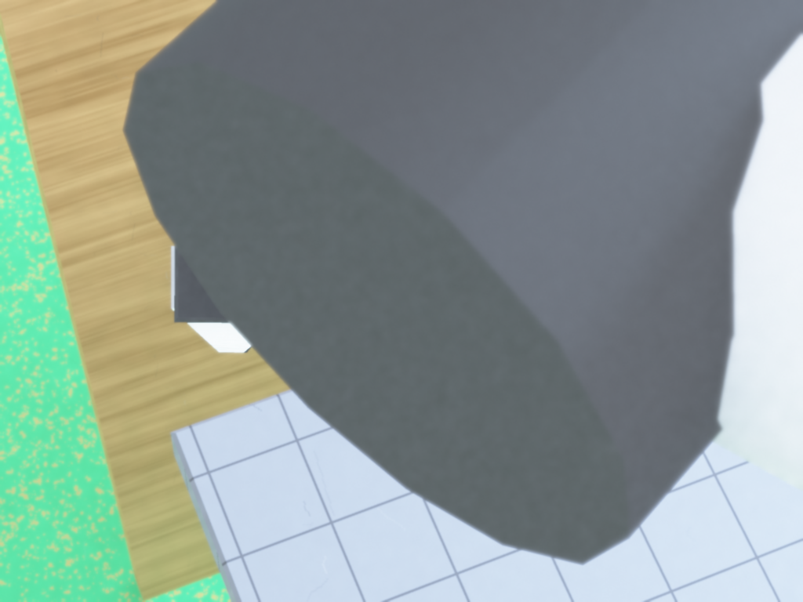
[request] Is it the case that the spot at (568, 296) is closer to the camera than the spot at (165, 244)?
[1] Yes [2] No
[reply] 1
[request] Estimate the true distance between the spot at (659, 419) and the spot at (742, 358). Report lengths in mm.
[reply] 15 mm
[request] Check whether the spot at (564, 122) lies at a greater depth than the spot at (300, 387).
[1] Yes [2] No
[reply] 2
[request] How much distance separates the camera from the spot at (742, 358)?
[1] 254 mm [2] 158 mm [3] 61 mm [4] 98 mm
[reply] 1
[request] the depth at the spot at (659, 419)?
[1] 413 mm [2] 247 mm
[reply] 2
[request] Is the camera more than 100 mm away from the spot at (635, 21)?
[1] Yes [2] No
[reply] 1
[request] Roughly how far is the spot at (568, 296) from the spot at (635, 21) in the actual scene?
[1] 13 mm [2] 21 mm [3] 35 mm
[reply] 3
